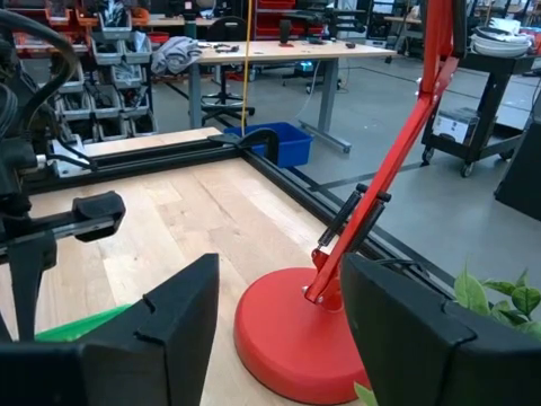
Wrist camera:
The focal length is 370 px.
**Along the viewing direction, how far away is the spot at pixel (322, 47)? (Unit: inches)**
108.5

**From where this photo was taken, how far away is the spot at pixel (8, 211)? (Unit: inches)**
8.9

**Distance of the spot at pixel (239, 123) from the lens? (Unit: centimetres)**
316.6

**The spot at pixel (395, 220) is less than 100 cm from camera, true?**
No.

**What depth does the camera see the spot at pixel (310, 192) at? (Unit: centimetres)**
58.7

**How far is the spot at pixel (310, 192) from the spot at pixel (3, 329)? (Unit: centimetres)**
44.7

